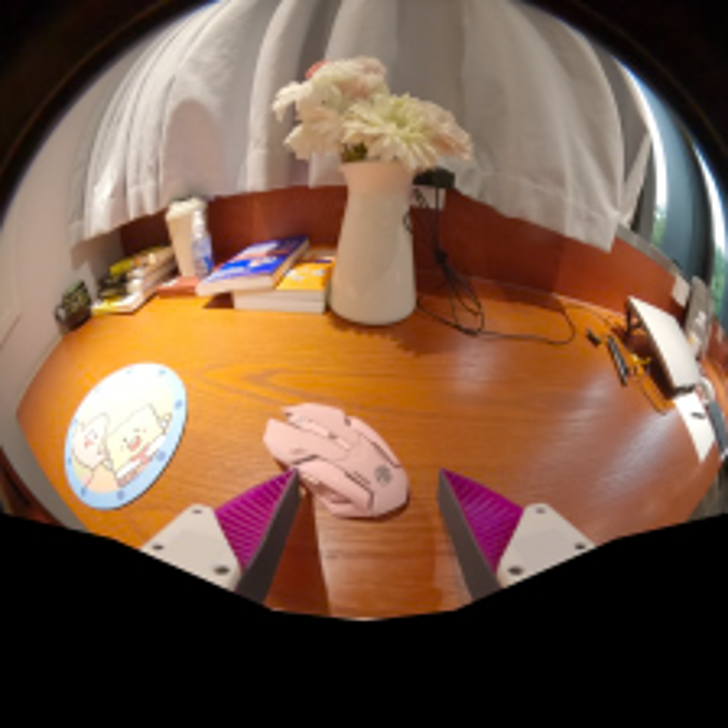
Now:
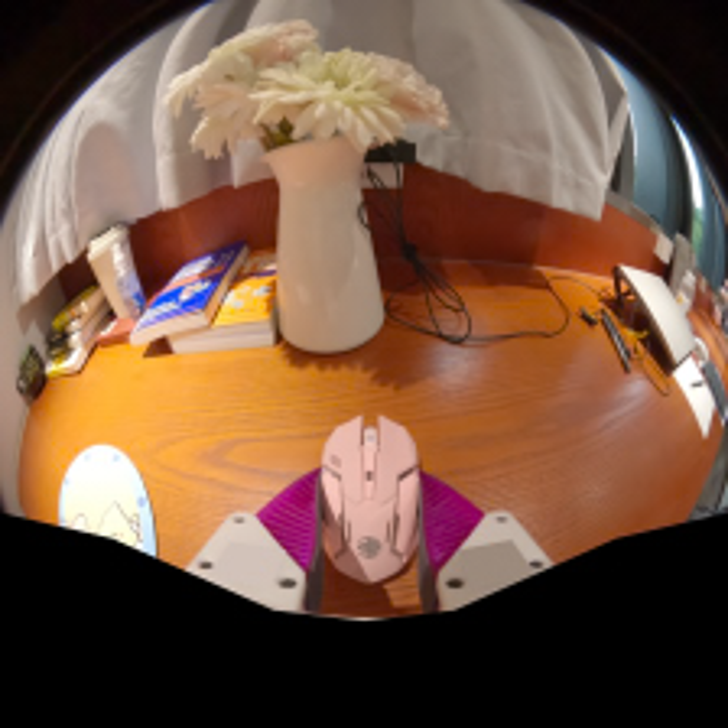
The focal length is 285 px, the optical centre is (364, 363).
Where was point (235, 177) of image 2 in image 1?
[311, 179]
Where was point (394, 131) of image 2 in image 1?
[433, 161]
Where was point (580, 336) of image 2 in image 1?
[582, 350]
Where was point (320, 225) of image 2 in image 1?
[375, 223]
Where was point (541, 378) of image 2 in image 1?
[538, 371]
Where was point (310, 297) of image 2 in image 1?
[359, 276]
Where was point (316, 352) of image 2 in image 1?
[356, 322]
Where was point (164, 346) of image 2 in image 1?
[226, 300]
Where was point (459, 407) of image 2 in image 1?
[464, 376]
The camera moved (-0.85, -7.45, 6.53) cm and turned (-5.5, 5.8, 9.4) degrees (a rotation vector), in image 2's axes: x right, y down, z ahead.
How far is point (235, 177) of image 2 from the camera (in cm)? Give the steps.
In image 1: (311, 179)
Lens distortion: too large to triangulate
Depth ≈ 27.1 cm
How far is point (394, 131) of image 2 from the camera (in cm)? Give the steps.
In image 1: (433, 161)
Lens distortion: too large to triangulate
Depth ≈ 13.4 cm
